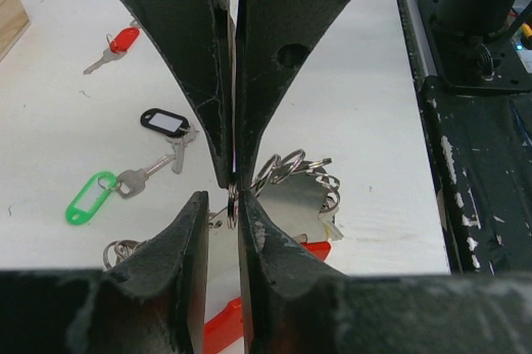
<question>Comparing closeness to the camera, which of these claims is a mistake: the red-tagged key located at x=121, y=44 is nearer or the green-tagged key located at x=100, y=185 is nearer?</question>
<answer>the red-tagged key is nearer</answer>
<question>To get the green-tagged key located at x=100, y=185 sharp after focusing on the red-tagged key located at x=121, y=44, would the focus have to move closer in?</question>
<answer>yes</answer>
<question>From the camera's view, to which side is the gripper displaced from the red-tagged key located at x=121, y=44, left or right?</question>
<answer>right</answer>
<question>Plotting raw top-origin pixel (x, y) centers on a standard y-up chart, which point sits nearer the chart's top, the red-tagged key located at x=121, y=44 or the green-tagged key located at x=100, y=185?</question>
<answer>the green-tagged key</answer>
